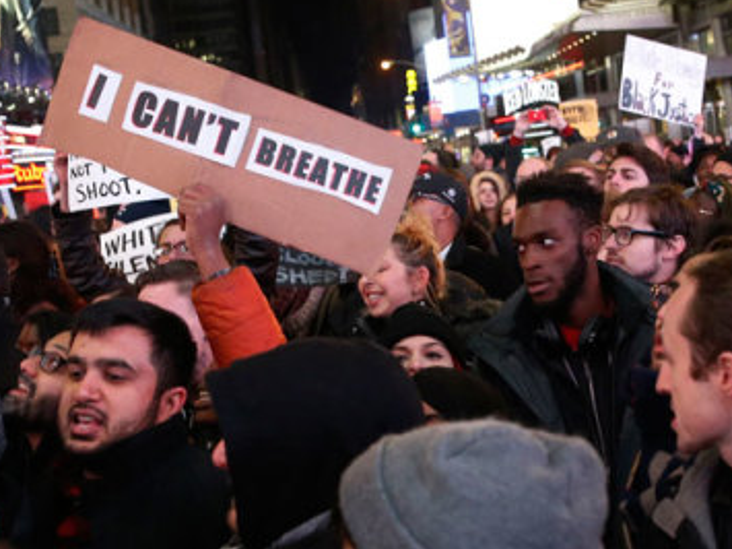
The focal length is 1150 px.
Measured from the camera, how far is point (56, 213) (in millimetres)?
7413

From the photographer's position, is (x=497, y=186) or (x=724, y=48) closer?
(x=497, y=186)

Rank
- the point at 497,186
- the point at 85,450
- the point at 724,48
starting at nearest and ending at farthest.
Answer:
the point at 85,450 → the point at 497,186 → the point at 724,48

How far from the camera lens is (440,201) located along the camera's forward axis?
26.4 ft

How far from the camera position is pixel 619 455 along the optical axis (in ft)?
14.4

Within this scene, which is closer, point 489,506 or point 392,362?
point 489,506

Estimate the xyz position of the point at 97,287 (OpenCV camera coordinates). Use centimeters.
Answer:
(-169, 8, 716)

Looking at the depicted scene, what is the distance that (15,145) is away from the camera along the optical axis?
30044mm

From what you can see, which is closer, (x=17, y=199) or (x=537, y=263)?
(x=537, y=263)

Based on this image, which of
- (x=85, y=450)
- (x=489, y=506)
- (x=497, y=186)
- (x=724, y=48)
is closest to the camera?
(x=489, y=506)

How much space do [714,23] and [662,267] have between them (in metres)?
36.0

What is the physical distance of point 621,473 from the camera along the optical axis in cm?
433

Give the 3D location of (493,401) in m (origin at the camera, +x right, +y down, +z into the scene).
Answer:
(0.38, 0.38, 3.48)

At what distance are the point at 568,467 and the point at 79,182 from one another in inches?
238

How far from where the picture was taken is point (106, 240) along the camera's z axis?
836 cm

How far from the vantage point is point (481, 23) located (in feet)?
227

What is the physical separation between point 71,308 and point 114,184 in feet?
3.87

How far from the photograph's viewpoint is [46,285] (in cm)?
684

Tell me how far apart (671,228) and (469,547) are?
4.26 m

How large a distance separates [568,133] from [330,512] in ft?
47.7

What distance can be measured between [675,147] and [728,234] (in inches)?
486

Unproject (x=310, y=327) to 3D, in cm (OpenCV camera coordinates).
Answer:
(-30, 28, 623)

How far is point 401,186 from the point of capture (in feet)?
13.8
